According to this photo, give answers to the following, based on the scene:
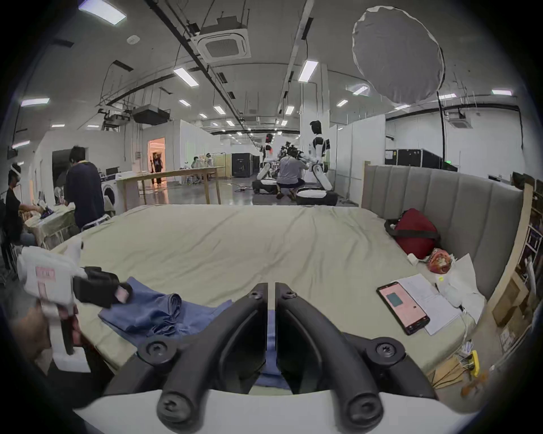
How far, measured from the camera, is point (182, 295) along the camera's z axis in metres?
0.323

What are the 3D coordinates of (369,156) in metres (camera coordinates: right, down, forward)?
(1.782, -1.112, 2.440)

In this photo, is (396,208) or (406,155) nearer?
(396,208)

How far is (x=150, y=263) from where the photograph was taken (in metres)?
0.426

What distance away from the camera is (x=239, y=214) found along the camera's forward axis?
3.159 ft

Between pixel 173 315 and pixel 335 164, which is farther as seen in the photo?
pixel 335 164

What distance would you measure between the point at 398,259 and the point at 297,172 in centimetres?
293.0

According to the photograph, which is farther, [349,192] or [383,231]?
[349,192]

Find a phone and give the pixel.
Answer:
[402,307]

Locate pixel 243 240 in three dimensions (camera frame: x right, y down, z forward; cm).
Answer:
(-11.2, 9.1, 63.0)

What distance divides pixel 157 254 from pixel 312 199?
2.346 meters

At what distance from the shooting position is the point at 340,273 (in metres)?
0.420

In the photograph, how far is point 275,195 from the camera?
389.2cm

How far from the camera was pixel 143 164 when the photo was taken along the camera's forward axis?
5.879 meters

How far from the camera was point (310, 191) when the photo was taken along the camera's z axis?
2.596 m

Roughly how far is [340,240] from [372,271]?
0.220 metres

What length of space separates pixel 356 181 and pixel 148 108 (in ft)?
24.296

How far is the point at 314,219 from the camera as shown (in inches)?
34.42
